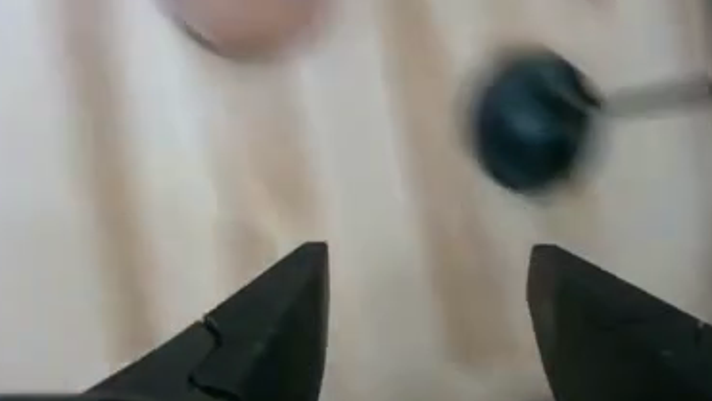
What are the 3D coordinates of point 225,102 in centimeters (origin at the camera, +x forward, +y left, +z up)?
(24.7, 5.2, 3.9)

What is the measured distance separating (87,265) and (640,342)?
0.692ft

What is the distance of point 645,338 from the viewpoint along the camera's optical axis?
7.1cm

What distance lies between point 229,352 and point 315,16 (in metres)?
0.208

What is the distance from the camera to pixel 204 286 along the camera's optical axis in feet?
0.814

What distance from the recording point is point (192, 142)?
24.4 cm

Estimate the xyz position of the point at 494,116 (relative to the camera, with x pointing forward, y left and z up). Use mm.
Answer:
(275, -62, 38)

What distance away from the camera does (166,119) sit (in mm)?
241

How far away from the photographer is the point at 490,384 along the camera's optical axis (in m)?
0.288

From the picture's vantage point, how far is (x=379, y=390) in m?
0.272

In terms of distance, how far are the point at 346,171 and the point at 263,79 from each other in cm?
5.1

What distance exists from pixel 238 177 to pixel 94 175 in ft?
0.174

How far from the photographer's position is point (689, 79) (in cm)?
31.6

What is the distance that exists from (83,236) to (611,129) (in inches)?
9.53

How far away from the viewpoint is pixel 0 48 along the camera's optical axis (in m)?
0.223

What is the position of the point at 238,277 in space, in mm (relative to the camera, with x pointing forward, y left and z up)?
(252, 46, -30)

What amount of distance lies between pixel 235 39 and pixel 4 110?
0.286ft

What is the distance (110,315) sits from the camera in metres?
0.238
